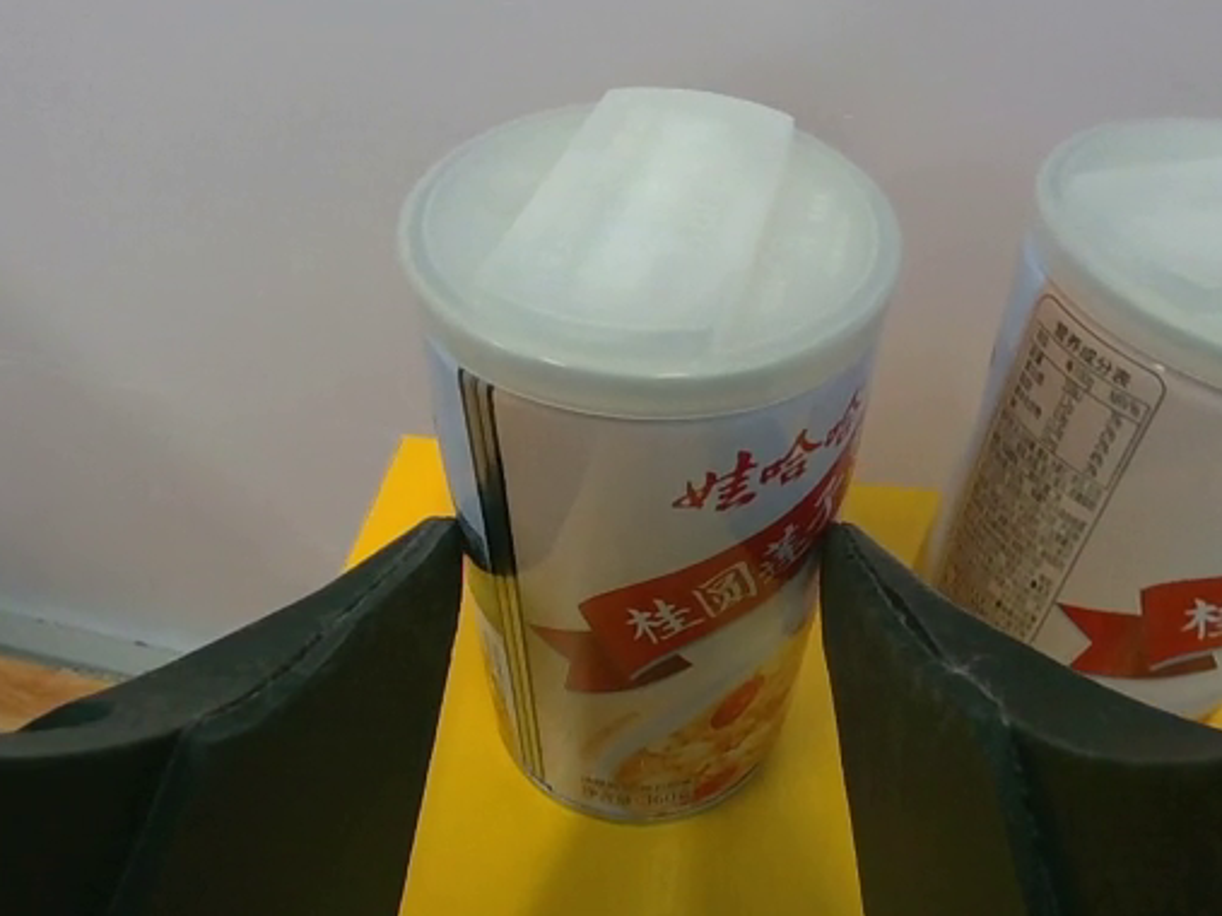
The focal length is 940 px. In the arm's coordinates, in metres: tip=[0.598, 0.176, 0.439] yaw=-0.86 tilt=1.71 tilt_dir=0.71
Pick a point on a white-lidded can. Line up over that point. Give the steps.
White-lidded can: at (1220, 403)
Spot straight below the gripper: (639, 546)
Gap right in the picture ≈ 0.070 m
Gap up in the picture ≈ -0.013 m (as if seen from straight overhead; perspective puts the point's pixel above the landing spot)
Picture right, in the arm's axes = (cos(yaw), sin(yaw)) = (cos(-0.86), sin(-0.86)) = (0.652, -0.758)
Picture up, in the arm's axes = (-sin(yaw), cos(yaw)) = (0.758, 0.652)
Move = gap right · picture right + gap up · picture up = 0.070 · (0.652, -0.758) + (-0.013) · (0.758, 0.652) = (0.036, -0.062) m
Goal = tip + move = (0.598, 0.176) + (0.036, -0.062) = (0.634, 0.114) m
Distance to move = √(0.036² + (-0.062)²) = 0.072 m
Already lined up (within 0.02 m)? 0.072 ≥ 0.02, so no
